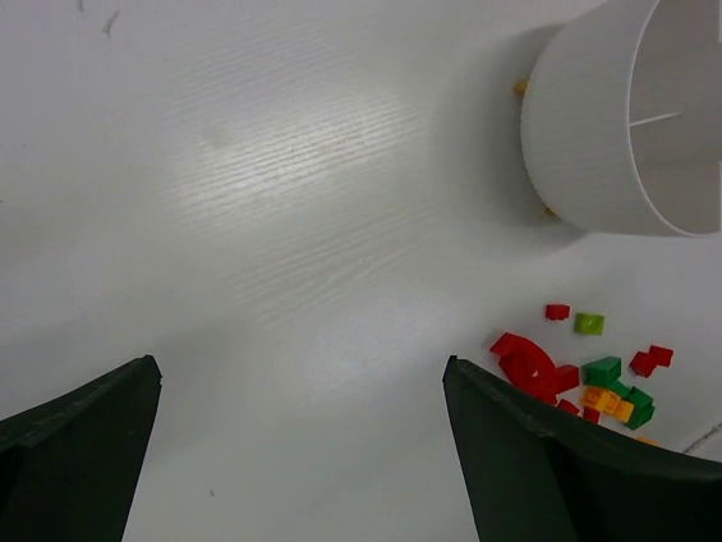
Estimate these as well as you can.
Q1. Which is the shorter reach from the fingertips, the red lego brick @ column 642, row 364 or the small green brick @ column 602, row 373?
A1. small green brick

